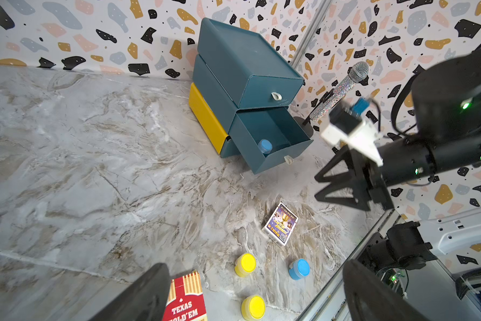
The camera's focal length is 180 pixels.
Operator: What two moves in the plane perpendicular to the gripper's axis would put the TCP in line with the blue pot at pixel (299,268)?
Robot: 8.9 cm right, then 25.3 cm down
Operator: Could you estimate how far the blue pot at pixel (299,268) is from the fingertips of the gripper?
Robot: about 32.4 cm
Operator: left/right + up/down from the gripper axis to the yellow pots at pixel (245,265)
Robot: 1.9 cm left, then 20.8 cm down
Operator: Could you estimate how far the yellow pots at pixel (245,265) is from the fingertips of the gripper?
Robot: about 26.0 cm
